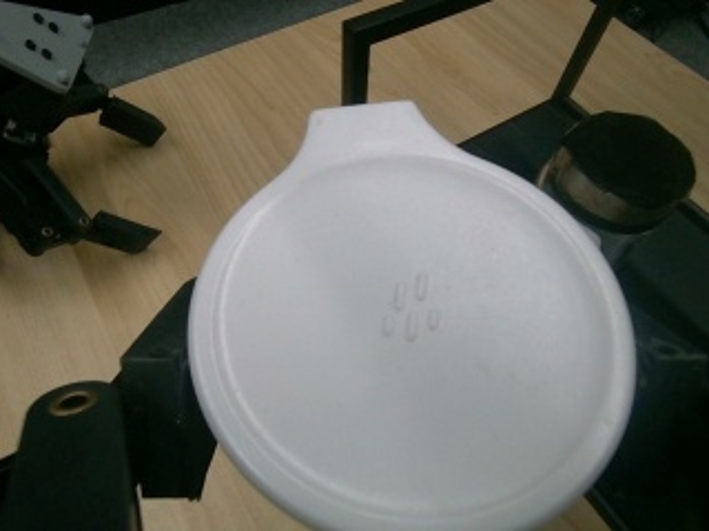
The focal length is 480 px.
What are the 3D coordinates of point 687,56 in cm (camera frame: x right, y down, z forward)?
(98.6, -62.0, 144.8)

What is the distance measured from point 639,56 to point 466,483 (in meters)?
0.508

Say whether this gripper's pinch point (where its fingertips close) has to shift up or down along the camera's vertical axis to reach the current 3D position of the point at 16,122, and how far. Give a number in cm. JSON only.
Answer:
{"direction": "up", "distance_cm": 8.1}

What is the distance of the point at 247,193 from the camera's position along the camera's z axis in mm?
339

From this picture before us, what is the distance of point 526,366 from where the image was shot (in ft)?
0.182

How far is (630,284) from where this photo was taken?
0.988 feet

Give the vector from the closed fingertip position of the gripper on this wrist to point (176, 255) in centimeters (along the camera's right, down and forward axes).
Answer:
(-12.1, -1.3, 19.8)

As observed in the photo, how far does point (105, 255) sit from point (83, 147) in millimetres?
103

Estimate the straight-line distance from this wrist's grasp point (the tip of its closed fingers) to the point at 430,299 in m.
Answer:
0.054

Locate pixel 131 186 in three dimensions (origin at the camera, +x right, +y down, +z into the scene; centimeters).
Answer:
(-15.8, -5.6, 33.7)

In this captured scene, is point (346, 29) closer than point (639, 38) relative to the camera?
Yes

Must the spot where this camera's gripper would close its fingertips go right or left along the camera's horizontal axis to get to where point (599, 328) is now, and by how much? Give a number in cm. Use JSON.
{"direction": "right", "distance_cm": 2.4}

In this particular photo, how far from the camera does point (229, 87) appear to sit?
0.394 metres

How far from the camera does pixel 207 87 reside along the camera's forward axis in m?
0.392

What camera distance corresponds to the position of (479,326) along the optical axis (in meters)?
0.057

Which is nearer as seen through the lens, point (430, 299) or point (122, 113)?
point (430, 299)

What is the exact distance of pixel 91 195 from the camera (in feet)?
1.086

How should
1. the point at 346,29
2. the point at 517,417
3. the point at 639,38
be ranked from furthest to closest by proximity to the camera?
the point at 639,38 → the point at 346,29 → the point at 517,417

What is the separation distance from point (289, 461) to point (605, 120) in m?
0.225

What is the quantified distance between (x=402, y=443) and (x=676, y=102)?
473mm

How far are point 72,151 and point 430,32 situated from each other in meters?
0.323

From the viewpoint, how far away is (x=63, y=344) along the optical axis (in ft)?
0.904

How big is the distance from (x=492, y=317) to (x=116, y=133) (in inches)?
14.88

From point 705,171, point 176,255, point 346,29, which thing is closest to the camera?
point 346,29

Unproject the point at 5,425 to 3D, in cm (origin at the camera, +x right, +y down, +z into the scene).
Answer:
(-18.7, 8.6, 25.0)

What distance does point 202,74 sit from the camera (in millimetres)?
400

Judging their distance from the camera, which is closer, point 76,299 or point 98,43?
point 76,299
